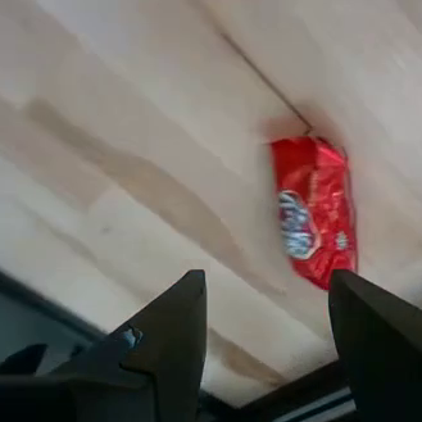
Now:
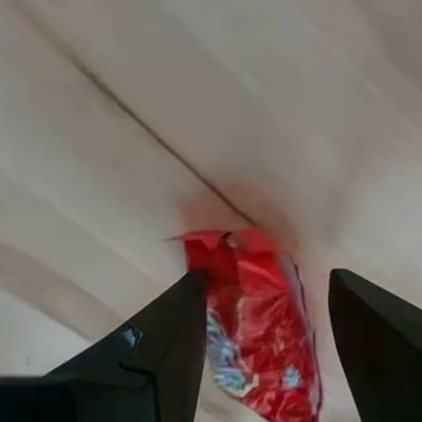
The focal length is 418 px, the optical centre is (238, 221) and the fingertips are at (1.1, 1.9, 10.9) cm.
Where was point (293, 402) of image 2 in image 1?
[340, 263]
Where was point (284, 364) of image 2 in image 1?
[338, 228]
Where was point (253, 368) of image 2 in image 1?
[318, 231]
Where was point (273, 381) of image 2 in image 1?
[330, 242]
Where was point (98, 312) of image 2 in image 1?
[198, 212]
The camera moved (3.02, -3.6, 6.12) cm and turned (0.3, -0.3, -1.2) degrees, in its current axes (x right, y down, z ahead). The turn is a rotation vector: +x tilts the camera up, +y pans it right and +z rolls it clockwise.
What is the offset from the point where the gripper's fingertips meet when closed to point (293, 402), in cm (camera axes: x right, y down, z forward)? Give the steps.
Match in image 1: (340, 263)
Lens distortion: small
Corrected for the turn = (340, 263) rotated by (-0.3, 0.3, 1.2) degrees = (341, 267)
Disparity in y = 267 - 402 = -135 px
Pixels from centre = 267 - 221 = 46 px
Depth = (focal length * move down - pixels from centre * move ahead) / disparity = (418 * (-3.6) - 46 * 6.12) / (-135) = (-1504.8 - 281.52) / (-135) = -1786.32 / (-135) = 13.2 cm
Right of the camera = (x - centre x) * depth / focal length = (293 - 238) * 13.2 / 418 = 1.7 cm
Down from the camera = (y - centre y) * depth / focal length = (402 - 221) * 13.2 / 418 = 5.7 cm
Offset = (right, down, depth) - fingertips = (1.7, 5.7, 13.2) - (1.1, 1.9, 10.9) = (0.6, 3.8, 2.3) cm
If I closed now, would that point be between the fingertips? no
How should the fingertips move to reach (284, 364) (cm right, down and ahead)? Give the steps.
Match in image 1: (338, 228)
Lens distortion: small
Corrected for the turn = (338, 228) rotated by (-0.3, 0.3, 1.2) degrees = (340, 232)
Disparity in y = 232 - 364 = -132 px
Pixels from centre = 232 - 221 = 11 px
Depth = (focal length * move down - pixels from centre * move ahead) / disparity = (418 * (-3.6) - 11 * 6.12) / (-132) = (-1504.8 - 67.32) / (-132) = -1572.12 / (-132) = 11.9 cm
Right of the camera = (x - centre x) * depth / focal length = (284 - 238) * 11.9 / 418 = 1.3 cm
Down from the camera = (y - centre y) * depth / focal length = (364 - 221) * 11.9 / 418 = 4.1 cm
Offset = (right, down, depth) - fingertips = (1.3, 4.1, 11.9) - (1.1, 1.9, 10.9) = (0.2, 2.2, 1.0) cm
If I closed now, would that point be between the fingertips? no
